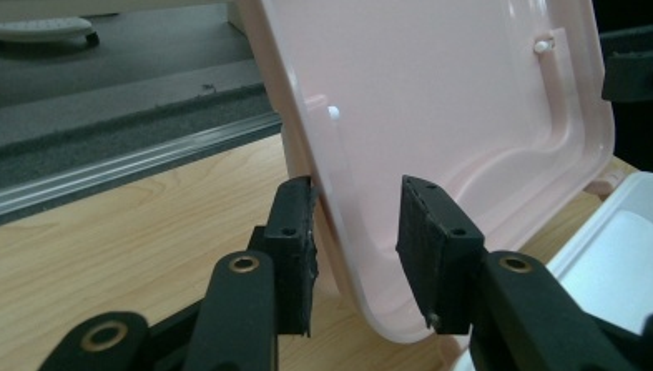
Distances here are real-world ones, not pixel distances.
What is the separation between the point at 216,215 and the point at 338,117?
18.2cm

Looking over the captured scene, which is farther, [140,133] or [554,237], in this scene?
[140,133]

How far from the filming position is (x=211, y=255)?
0.271 meters

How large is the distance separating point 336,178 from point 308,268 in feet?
0.216

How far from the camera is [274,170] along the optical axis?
1.142ft

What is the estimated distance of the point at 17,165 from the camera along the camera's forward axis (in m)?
1.042

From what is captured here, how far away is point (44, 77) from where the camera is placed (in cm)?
132.2

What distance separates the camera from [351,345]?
24.3 centimetres

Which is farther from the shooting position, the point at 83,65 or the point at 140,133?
the point at 83,65

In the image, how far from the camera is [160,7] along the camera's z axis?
1194 mm

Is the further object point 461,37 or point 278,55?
point 461,37

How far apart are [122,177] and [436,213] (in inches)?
46.88

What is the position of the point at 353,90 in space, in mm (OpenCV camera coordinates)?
(12, -43, 164)

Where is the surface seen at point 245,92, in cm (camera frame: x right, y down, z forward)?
(-33.6, -38.4, 148.2)

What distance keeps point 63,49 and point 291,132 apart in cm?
181.1

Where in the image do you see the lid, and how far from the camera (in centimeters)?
[431, 112], 18.7 centimeters

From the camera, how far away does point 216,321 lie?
0.055m

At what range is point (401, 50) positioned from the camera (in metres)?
0.179
